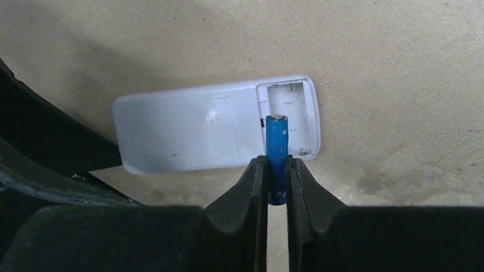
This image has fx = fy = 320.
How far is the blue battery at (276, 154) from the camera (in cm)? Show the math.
Real size ≈ 4.0 cm
Edges: (276, 114), (278, 204)
Size in pixels = √((278 − 276)² + (204 − 114)²) = 90 px
Distance = focal length × real size ÷ size in pixels = 320 × 4.0 ÷ 90 = 14.2 cm
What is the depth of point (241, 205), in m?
0.084
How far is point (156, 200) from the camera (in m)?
0.230
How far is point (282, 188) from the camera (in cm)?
13.3
